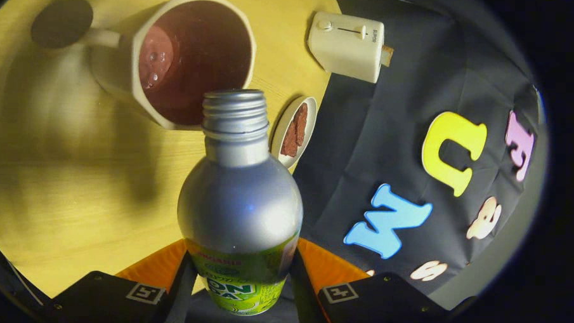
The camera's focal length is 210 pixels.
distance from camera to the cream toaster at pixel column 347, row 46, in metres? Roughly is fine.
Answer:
0.41m
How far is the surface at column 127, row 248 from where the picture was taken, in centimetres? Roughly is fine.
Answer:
22cm
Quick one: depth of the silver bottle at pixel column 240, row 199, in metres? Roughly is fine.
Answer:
0.08m
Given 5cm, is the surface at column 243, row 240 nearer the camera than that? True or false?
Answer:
false
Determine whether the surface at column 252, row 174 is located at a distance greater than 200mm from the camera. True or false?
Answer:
false
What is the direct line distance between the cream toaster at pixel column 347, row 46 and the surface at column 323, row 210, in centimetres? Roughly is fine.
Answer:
67cm
